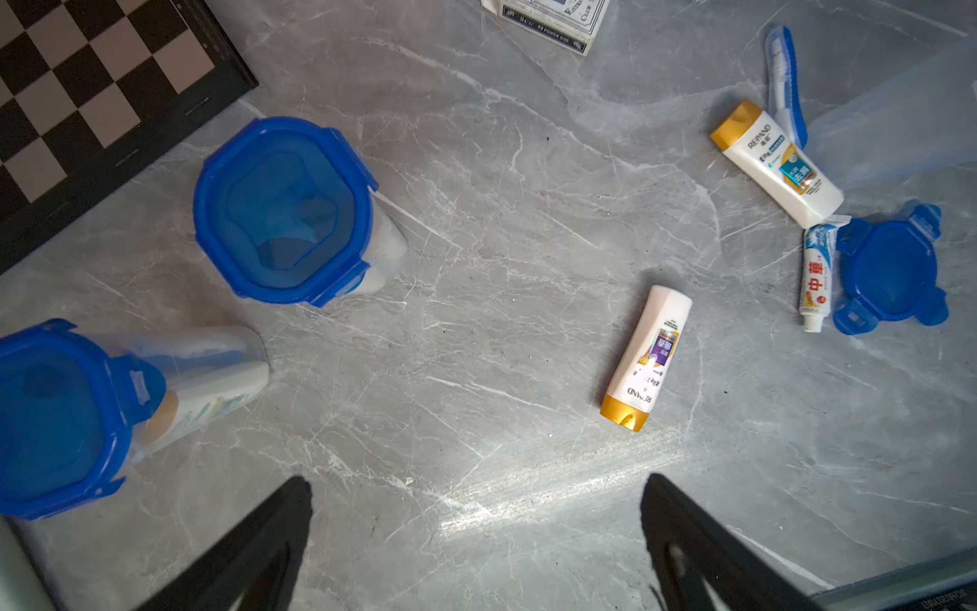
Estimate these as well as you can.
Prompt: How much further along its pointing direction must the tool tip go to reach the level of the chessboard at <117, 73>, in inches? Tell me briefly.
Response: About 10.1 inches, forward only.

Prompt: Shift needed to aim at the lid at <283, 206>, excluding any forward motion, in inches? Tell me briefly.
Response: Go 3.8 inches to the left and 2.0 inches up.

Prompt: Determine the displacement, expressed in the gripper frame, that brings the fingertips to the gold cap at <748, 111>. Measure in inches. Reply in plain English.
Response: Roughly 9.3 inches to the right, 3.6 inches up and 10.7 inches forward.

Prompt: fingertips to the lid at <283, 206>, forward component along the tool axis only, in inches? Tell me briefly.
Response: Something like 4.2 inches.

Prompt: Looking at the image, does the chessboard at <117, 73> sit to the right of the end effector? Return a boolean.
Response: False

